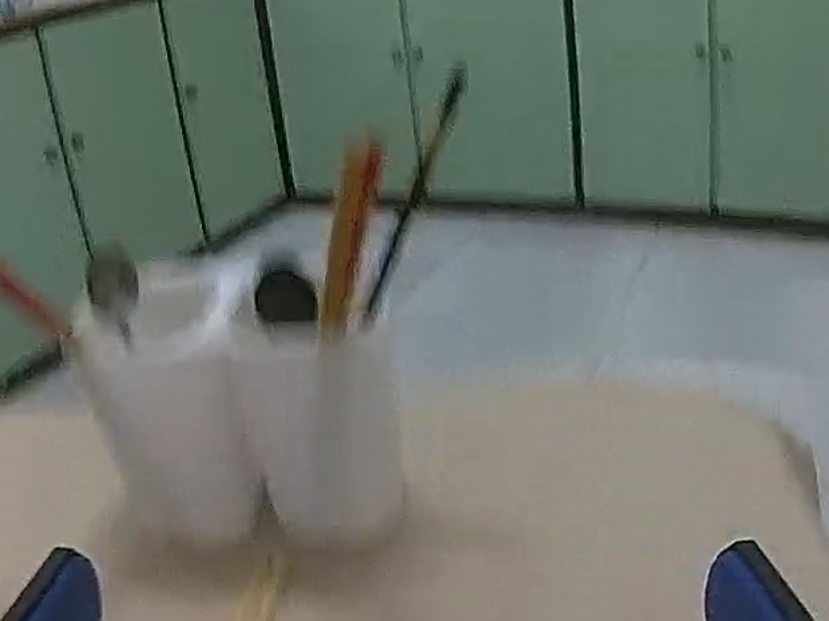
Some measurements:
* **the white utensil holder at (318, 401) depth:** 34.1 cm
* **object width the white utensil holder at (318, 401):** 7.0 cm
